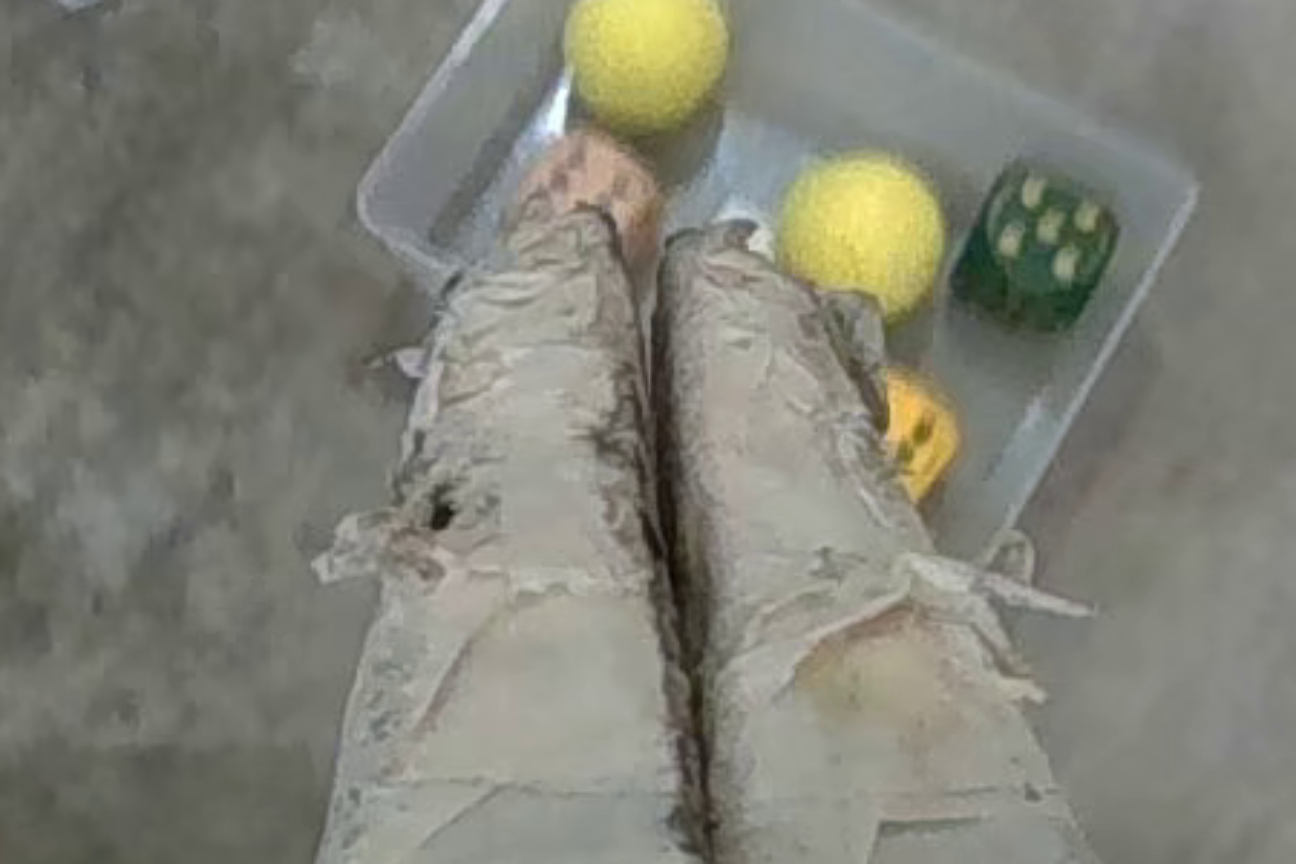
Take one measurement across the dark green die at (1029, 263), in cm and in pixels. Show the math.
Actual size ~ 5.6 cm
Opposite edges: (1002, 320), (1070, 183)
Size in the image = sqrt((1070 - 1002)**2 + (320 - 183)**2) = 153 px
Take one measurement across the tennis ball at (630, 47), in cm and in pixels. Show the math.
Actual size ~ 6.2 cm
Opposite edges: (565, 47), (727, 47)
Size in the image = 727 - 565 = 162 px
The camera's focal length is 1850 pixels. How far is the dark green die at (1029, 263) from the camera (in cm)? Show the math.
Depth = focal length * actual size / size in the image = 1850 * 5.6 / 153 = 67.7 cm
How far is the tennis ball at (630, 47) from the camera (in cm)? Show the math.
Depth = focal length * actual size / size in the image = 1850 * 6.2 / 162 = 70.8 cm
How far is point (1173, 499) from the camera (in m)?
0.707
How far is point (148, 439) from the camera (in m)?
0.731
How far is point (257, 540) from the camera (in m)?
0.718
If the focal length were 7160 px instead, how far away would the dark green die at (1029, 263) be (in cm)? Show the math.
Depth = focal length * actual size / size in the image = 7160 * 5.6 / 153 = 262.1 cm
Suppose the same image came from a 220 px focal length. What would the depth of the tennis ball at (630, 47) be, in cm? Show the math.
Depth = focal length * actual size / size in the image = 220 * 6.2 / 162 = 8.4 cm
